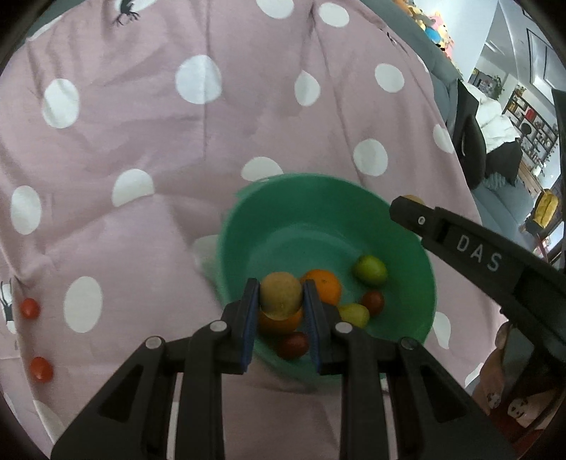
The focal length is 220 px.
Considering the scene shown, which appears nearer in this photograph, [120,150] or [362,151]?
[120,150]

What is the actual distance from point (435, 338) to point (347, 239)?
0.211 meters

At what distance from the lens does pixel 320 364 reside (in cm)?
6.7

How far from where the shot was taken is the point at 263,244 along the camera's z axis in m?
0.241

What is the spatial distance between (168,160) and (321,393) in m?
0.334

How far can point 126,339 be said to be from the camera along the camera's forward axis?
0.156 m

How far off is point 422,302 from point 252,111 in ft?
1.133

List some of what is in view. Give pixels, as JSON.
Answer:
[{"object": "cloth", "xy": [50, 330]}]

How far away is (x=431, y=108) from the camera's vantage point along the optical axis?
1.095ft

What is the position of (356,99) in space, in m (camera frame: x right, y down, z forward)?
(0.137, -0.247, 0.334)

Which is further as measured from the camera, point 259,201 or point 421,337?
point 259,201

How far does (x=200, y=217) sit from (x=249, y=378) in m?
0.176

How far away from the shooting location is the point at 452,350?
229mm

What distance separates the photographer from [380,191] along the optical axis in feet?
1.142

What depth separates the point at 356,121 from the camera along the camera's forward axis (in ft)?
1.136

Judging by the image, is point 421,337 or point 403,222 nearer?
point 403,222

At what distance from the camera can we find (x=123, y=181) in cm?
24.7

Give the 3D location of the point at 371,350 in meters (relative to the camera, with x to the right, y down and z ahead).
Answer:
(0.031, 0.042, 0.064)
